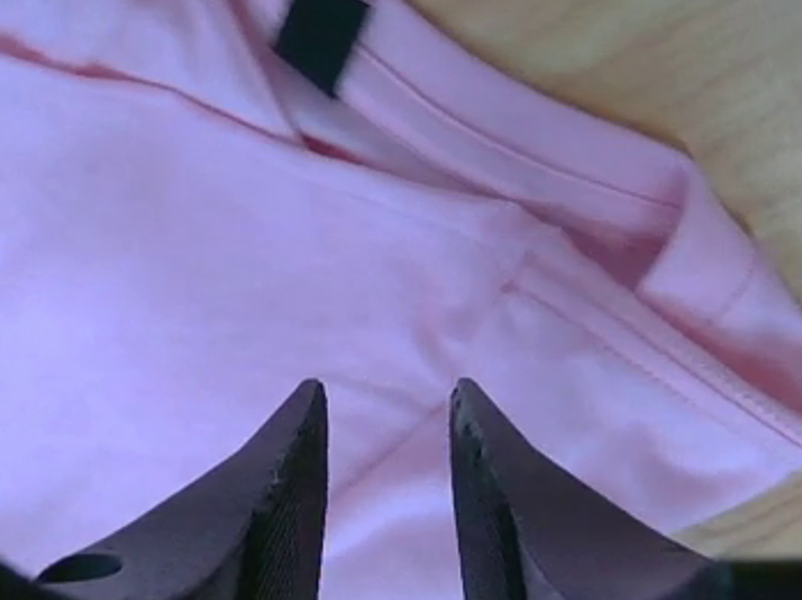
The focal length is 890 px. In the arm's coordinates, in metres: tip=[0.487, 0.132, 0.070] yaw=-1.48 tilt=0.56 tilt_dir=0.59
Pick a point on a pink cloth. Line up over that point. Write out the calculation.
Pink cloth: at (76, 232)
Where the gripper would land: (454, 301)
Offset right in the image: about -0.095 m
Offset up in the image: about 0.007 m
Image right, in the arm's axes = (cos(yaw), sin(yaw)) = (cos(-1.48), sin(-1.48)) = (0.091, -0.996)
Image up, in the arm's axes = (-sin(yaw), cos(yaw)) = (0.996, 0.091)
Move = offset right * image right + offset up * image up = -0.095 * (0.091, -0.996) + 0.007 * (0.996, 0.091) = (-0.002, 0.095) m
Goal = tip + move = (0.487, 0.132) + (-0.002, 0.095) = (0.485, 0.227) m
Distance to move = sqrt((-0.002)^2 + 0.095^2) = 0.095 m
Lined up before moving (within 0.02 m)? 0.095 >= 0.02, so no
